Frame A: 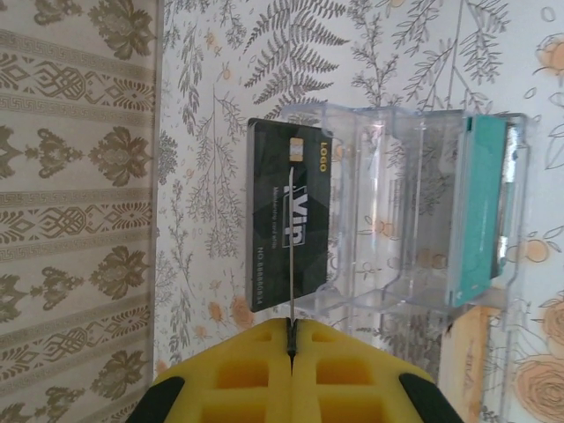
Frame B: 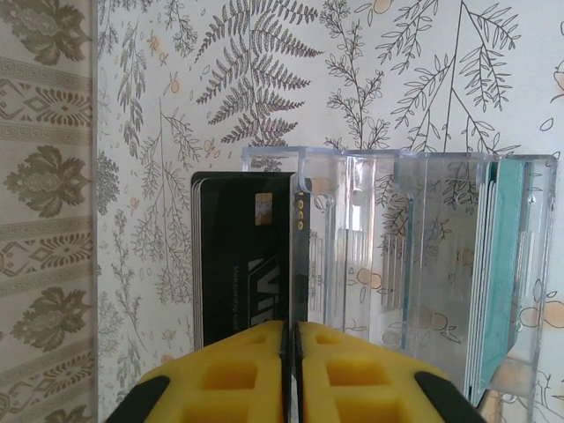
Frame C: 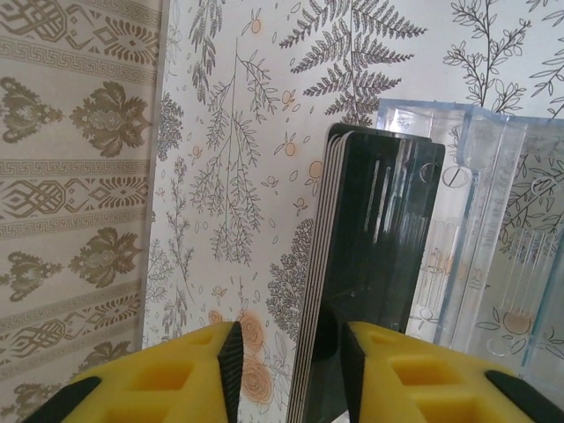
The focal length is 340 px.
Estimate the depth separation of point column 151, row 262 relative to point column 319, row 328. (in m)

about 0.261 m

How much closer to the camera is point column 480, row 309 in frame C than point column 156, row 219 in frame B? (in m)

0.118 m

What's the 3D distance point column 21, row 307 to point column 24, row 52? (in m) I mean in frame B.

about 0.231 m

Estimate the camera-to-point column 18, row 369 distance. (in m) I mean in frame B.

about 0.329 m

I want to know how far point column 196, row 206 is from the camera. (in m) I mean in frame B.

about 0.099 m

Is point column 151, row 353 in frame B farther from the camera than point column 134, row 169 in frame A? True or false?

false

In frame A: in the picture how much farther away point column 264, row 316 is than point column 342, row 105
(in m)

about 0.064 m

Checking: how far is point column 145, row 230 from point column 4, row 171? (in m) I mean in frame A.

about 0.162 m

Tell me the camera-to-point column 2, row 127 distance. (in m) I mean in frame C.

about 0.256 m

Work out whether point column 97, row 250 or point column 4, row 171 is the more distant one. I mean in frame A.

point column 97, row 250

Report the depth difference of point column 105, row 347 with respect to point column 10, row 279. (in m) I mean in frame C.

about 0.098 m

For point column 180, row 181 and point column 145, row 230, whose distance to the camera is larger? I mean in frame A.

point column 145, row 230

